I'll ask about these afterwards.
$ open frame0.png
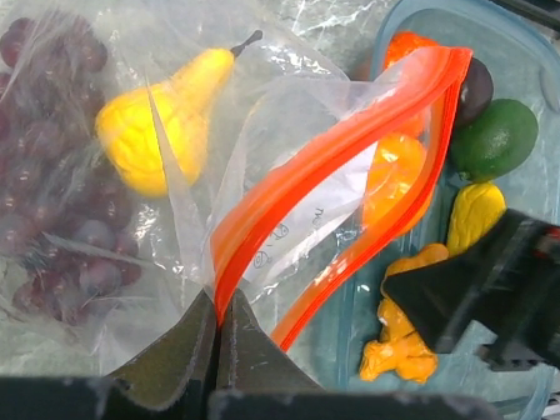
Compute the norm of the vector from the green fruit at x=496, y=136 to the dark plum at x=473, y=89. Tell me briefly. Somewhere around 2.0 in.
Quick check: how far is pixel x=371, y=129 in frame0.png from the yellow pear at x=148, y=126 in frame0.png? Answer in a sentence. The distance is about 5.5 in.
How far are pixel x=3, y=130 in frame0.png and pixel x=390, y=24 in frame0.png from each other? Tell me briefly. ~10.3 in
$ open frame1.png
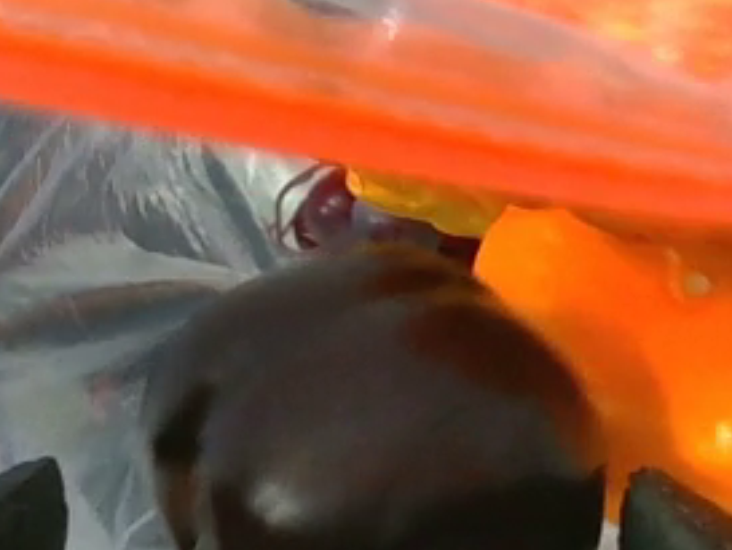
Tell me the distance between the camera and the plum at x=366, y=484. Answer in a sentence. I'd say 4.9 in.
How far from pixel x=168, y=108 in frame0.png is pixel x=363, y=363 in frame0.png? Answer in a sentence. That's roughly 11.1 in.
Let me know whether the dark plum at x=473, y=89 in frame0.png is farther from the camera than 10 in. yes
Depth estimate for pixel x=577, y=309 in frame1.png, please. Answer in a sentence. It's roughly 6.7 in from the lens.
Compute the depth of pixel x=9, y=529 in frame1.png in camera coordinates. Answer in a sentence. It's 5.0 in away.
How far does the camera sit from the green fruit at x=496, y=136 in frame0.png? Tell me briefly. Estimated at 17.4 in.
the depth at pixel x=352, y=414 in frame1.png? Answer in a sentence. Pixel x=352, y=414 in frame1.png sits about 5.1 in away.
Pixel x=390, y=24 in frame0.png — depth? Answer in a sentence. That's 13.9 in.
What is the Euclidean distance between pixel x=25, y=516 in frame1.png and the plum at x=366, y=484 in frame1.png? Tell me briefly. About 1.8 in apart.
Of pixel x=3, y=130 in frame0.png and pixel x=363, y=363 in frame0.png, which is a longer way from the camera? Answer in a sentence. That's pixel x=363, y=363 in frame0.png.
